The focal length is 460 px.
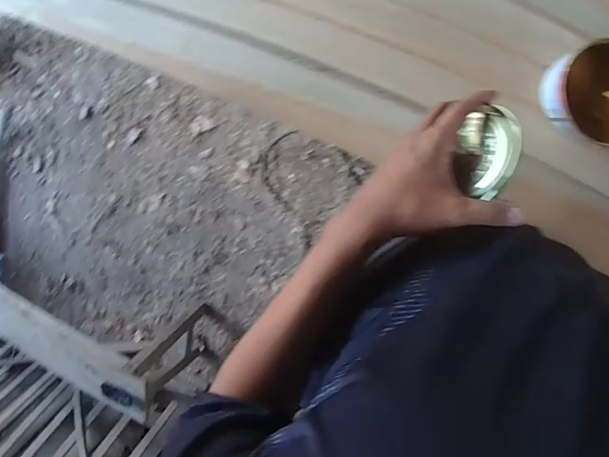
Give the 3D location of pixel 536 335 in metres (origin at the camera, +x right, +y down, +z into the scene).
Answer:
(0.144, 0.069, 0.259)

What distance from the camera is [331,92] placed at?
534mm

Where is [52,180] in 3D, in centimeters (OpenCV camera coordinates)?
(-115.7, -21.0, 186.1)

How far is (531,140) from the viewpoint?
18.49 inches

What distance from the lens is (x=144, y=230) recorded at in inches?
67.41

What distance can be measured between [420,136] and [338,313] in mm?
168

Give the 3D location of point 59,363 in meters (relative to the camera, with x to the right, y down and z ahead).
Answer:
(-0.842, 0.433, 1.341)

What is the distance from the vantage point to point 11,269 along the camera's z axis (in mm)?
2129

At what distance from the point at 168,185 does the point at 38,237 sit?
0.894 m

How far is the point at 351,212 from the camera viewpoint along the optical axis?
0.385 metres

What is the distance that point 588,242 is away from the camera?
0.467 m

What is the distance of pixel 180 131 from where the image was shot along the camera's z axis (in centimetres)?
154.2

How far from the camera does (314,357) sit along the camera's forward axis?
1.262ft

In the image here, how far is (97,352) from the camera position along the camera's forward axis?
1363 mm

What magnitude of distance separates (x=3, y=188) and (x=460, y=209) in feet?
7.718
